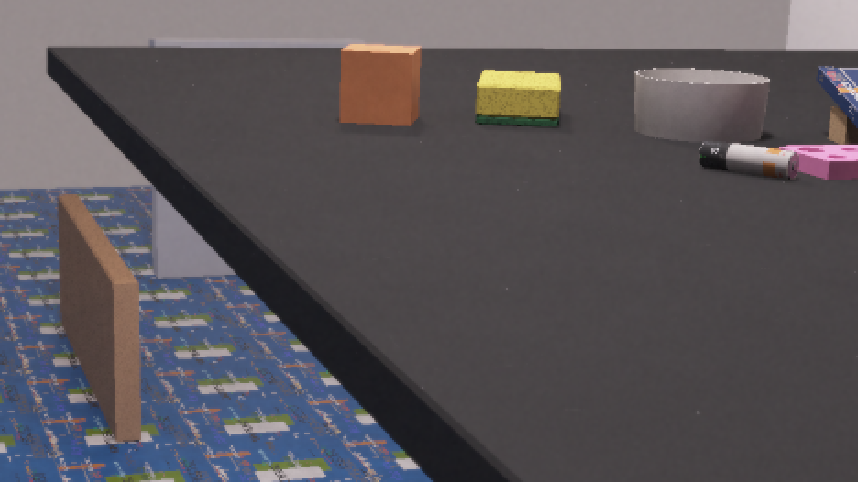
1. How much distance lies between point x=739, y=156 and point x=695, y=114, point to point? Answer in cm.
13.7
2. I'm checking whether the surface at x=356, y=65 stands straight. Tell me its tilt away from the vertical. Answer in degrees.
0
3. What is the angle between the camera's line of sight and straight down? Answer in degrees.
78
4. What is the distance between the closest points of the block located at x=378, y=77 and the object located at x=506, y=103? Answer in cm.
4.6
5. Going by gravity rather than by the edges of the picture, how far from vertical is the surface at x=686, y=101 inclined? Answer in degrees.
3
